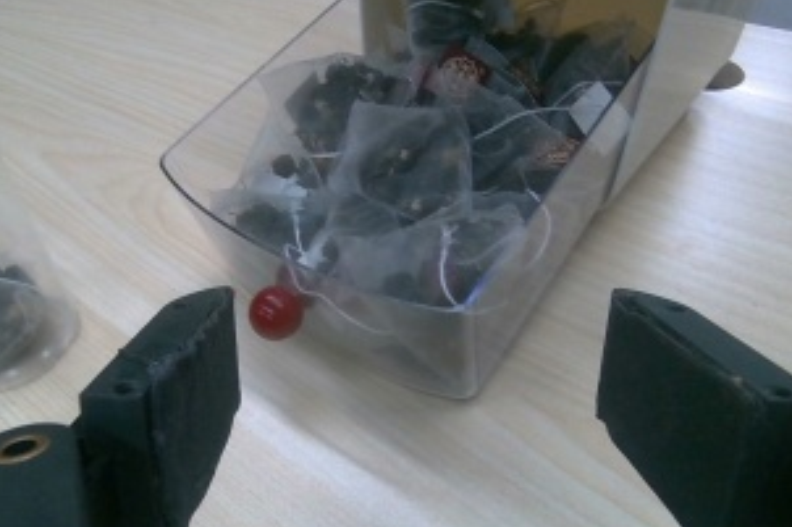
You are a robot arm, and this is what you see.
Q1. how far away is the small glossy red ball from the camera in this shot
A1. about 177 mm

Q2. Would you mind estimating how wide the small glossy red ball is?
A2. about 17 mm

